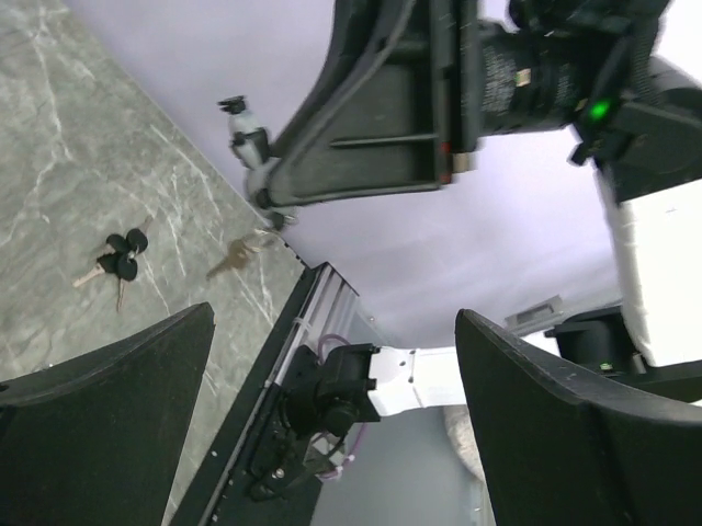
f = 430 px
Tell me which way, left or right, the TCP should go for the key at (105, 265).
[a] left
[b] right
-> a
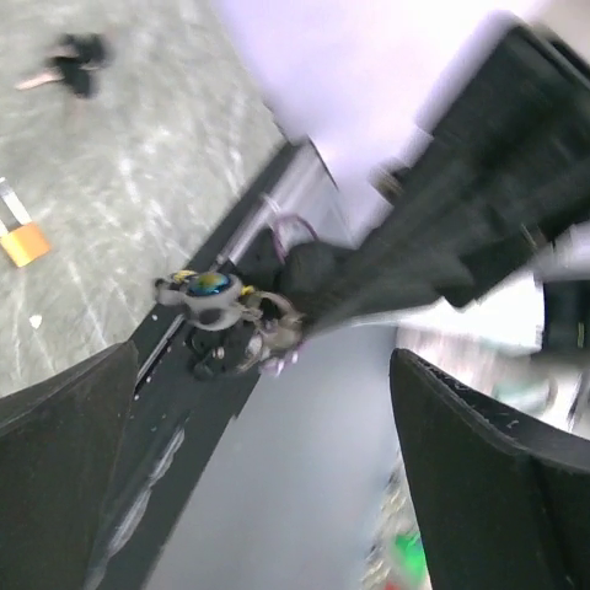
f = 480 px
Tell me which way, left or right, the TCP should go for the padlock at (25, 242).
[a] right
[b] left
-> b
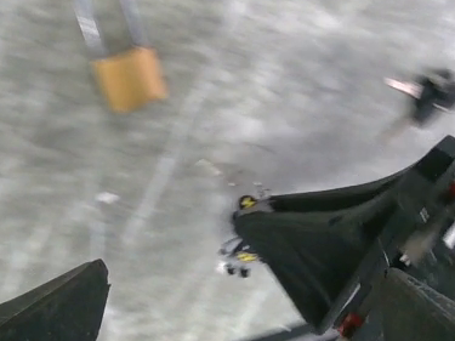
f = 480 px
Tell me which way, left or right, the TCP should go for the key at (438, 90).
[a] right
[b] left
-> a
